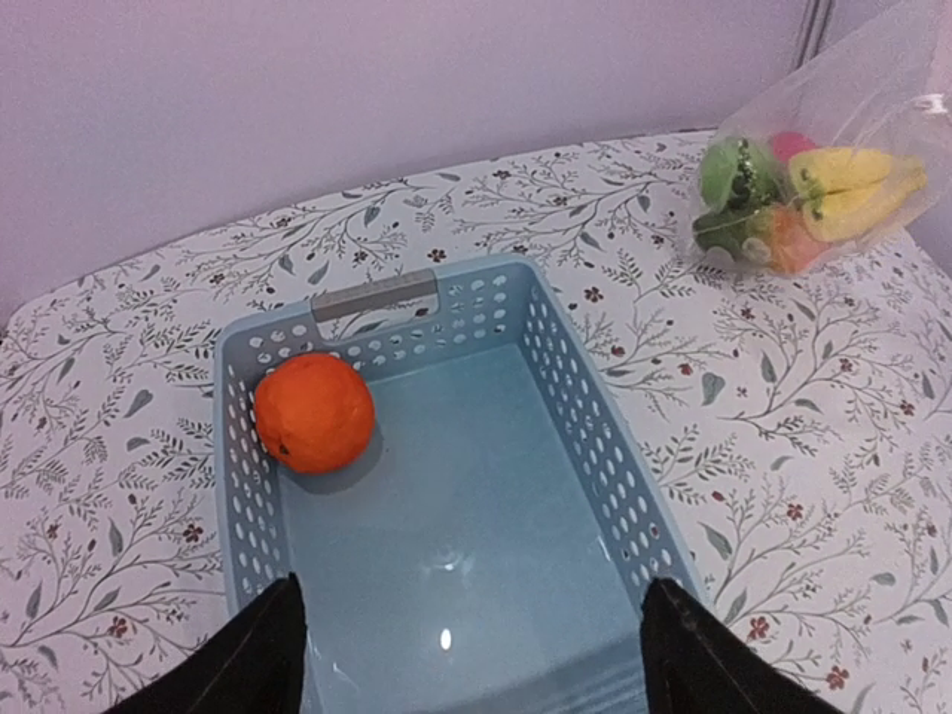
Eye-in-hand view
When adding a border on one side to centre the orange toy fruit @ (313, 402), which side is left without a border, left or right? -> Right.
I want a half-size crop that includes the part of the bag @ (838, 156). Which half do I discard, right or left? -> Left.
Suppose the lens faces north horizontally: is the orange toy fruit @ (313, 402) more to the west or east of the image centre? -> West.
